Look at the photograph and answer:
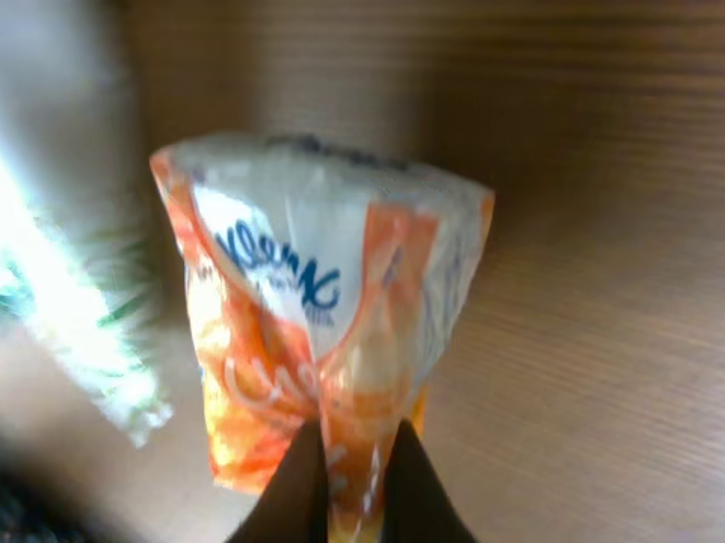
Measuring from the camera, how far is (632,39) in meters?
0.074

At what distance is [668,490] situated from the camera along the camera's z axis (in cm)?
9.9

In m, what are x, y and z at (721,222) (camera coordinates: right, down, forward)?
(0.056, -0.008, 0.077)

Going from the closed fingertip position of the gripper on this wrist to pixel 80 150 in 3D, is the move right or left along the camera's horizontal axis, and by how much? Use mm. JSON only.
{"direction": "left", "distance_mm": 70}

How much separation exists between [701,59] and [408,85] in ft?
0.152

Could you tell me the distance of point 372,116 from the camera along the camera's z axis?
0.100 metres

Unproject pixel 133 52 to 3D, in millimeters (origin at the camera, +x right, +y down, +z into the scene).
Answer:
(-60, -58, 126)

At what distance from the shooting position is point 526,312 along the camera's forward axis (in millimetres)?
99

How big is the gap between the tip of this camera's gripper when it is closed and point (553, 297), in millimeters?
49

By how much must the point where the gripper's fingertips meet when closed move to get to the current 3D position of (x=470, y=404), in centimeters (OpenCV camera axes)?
(2.8, -0.3, 2.1)

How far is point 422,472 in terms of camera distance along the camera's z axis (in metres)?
0.070

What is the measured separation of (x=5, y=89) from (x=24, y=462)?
12.75 inches

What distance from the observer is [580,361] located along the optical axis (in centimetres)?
9.7

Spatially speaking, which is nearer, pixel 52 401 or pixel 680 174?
pixel 680 174

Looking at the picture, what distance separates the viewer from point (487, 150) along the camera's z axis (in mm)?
91

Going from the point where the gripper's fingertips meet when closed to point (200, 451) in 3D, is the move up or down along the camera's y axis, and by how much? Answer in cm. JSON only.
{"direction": "down", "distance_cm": 3.7}

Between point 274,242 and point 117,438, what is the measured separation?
20.6 cm

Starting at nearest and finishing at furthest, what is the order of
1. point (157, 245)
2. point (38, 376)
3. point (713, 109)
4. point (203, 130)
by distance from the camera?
point (713, 109) → point (203, 130) → point (157, 245) → point (38, 376)

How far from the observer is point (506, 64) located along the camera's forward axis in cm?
8.4

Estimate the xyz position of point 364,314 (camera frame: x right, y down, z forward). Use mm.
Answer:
(0, 6, 73)

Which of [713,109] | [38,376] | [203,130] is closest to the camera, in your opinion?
[713,109]

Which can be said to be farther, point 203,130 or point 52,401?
point 52,401

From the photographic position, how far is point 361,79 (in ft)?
0.323

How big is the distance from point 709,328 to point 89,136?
0.472 feet

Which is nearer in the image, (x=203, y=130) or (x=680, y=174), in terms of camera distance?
(x=680, y=174)
